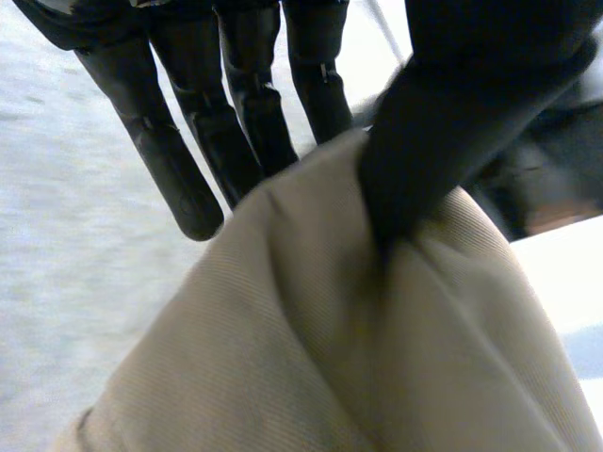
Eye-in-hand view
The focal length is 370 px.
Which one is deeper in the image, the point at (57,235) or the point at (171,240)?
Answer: The point at (171,240)
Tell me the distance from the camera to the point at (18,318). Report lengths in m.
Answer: 0.523 metres
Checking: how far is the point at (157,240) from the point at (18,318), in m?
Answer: 0.259 metres
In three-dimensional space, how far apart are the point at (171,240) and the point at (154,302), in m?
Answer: 0.133 metres
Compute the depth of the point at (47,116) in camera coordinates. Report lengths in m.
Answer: 0.652 metres
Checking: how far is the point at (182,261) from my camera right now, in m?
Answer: 0.752 metres
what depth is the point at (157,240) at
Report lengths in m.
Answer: 0.727 metres
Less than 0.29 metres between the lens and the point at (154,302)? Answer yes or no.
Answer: No
